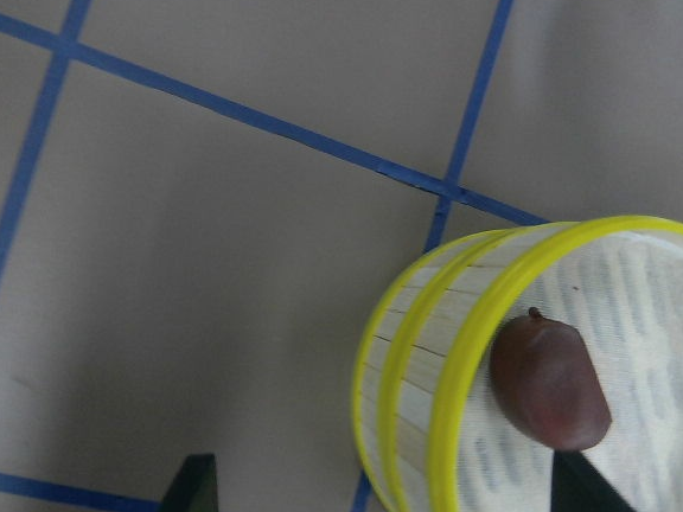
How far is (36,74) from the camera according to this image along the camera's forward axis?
30.6 centimetres

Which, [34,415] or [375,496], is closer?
[34,415]

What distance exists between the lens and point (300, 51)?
13.60 inches

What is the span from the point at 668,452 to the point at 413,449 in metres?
0.164

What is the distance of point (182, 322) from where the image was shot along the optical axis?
324mm

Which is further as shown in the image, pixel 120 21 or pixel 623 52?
pixel 623 52

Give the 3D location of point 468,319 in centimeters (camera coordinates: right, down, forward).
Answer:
(5.6, 2.8, 24.3)

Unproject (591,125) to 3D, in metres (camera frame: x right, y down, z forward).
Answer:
(0.182, -0.095, 0.401)

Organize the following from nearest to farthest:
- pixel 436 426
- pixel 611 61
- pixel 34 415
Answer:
1. pixel 436 426
2. pixel 34 415
3. pixel 611 61

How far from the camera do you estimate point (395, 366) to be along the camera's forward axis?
28.5cm

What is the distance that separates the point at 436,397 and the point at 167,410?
168 millimetres

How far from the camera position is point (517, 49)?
1.266 feet

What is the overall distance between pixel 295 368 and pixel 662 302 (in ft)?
0.708

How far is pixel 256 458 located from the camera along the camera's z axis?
33.4cm

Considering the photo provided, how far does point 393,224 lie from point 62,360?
0.214 meters

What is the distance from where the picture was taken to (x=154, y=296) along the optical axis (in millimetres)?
320

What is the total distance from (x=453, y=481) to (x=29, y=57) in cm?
31.2

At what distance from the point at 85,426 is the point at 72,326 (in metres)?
0.057

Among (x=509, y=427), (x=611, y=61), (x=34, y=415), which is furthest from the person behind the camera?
(x=611, y=61)

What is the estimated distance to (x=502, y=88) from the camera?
1.254 feet

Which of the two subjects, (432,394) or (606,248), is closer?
(432,394)

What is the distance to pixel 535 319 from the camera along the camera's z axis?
262 mm

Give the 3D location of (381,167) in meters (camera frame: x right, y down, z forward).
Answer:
(0.026, -0.057, 0.358)
